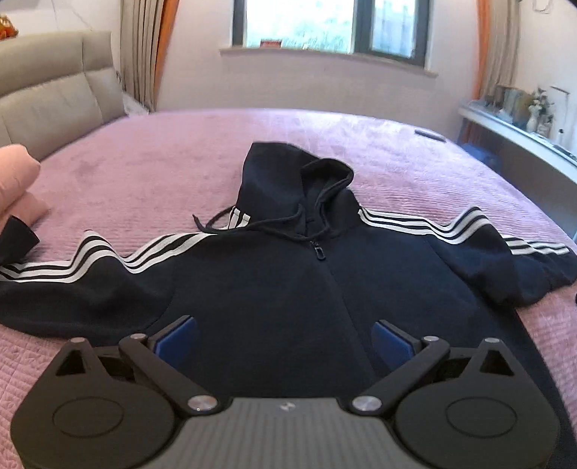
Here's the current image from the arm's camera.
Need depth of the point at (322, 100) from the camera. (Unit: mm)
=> Estimated at 1864 millimetres.
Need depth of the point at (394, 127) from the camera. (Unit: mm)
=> Estimated at 1215 millimetres.
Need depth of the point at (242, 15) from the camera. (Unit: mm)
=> Estimated at 1545 millimetres.
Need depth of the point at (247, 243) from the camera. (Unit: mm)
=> Estimated at 371 millimetres.
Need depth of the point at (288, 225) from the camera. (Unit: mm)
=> Estimated at 401 millimetres.
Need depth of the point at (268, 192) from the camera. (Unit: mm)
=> Estimated at 448 millimetres.
